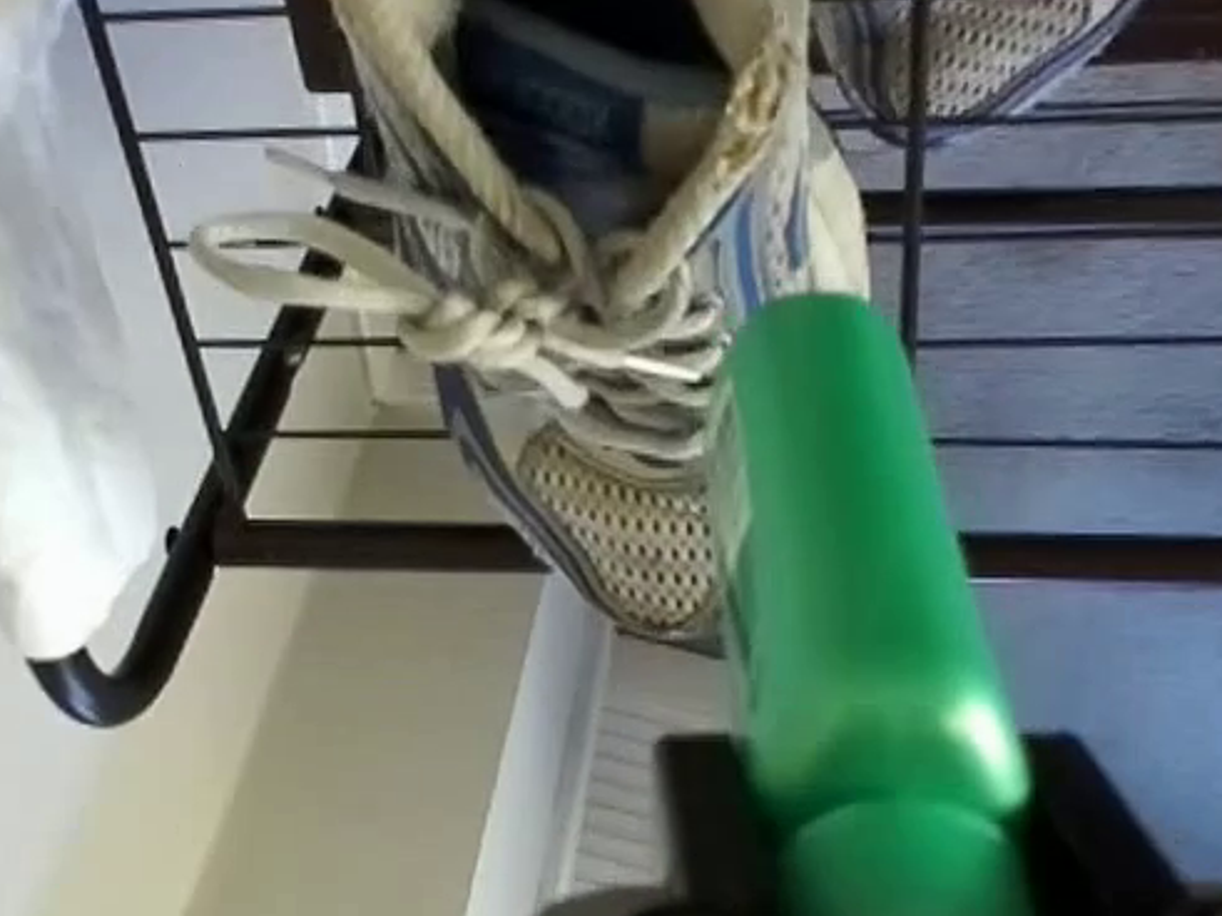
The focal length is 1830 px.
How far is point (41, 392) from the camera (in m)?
0.395
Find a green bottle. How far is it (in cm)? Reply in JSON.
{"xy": [862, 553], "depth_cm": 17.1}
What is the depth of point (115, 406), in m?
0.444
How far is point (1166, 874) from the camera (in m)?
0.140
